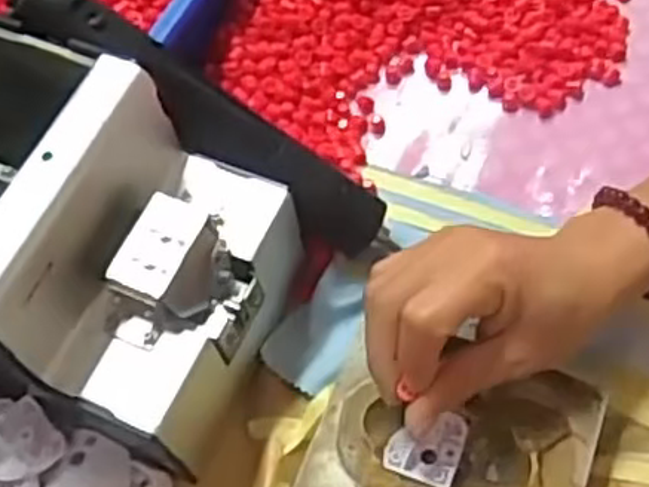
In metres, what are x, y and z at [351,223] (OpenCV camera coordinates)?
(0.013, -0.010, 0.461)

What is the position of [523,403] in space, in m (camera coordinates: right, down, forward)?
(0.088, 0.070, 0.418)

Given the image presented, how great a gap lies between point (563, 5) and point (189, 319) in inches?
11.80

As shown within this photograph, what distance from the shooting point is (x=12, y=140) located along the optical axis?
455 millimetres

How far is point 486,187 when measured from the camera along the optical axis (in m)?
0.504

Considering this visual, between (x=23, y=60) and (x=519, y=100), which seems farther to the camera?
(x=519, y=100)

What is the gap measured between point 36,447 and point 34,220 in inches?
4.45

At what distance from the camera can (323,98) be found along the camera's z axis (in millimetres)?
531

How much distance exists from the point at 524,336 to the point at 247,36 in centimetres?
25.5

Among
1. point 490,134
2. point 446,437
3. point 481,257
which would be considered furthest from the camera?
point 490,134

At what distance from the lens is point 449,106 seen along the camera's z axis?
535 millimetres

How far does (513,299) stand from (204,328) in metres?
0.129

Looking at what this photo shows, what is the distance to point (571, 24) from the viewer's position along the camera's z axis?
0.537m

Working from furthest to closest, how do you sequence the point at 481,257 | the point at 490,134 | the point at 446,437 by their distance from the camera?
the point at 490,134 > the point at 446,437 > the point at 481,257

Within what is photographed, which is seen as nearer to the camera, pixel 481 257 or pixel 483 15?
pixel 481 257

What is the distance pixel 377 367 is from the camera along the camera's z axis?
397mm

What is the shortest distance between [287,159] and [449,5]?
0.172m

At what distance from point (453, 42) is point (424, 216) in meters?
0.119

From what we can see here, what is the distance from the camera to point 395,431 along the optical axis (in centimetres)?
41.8

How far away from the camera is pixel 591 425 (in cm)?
41.4

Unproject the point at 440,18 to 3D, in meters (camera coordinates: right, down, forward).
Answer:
(0.069, -0.134, 0.551)

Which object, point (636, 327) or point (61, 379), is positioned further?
point (636, 327)

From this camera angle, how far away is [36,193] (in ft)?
1.177
